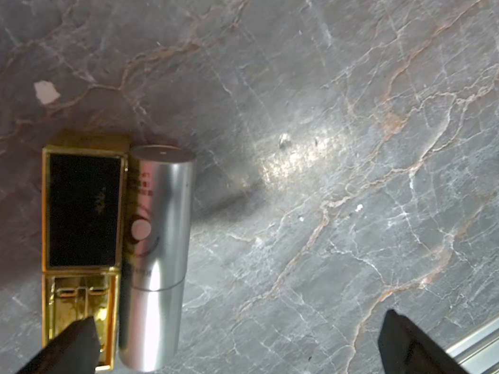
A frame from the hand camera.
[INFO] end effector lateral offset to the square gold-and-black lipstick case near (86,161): left 4.5 cm
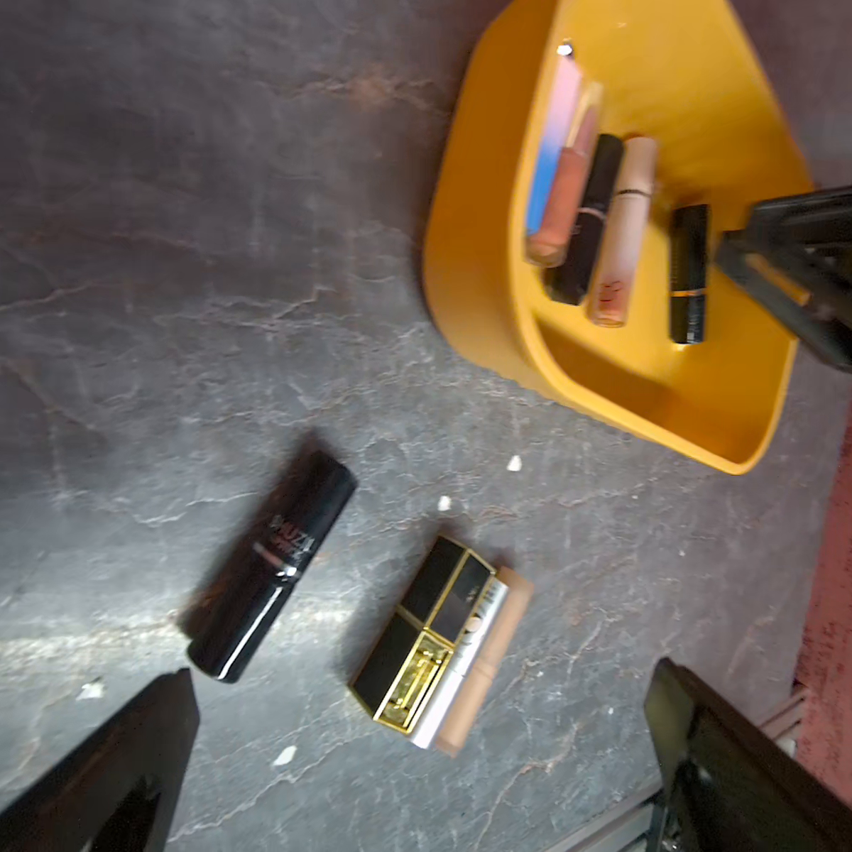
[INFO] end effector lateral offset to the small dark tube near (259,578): left 5.5 cm
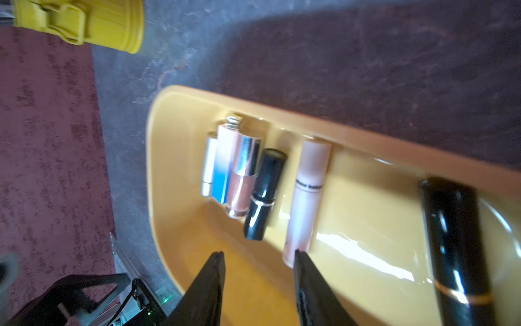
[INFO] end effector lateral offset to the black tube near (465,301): right 9.5 cm
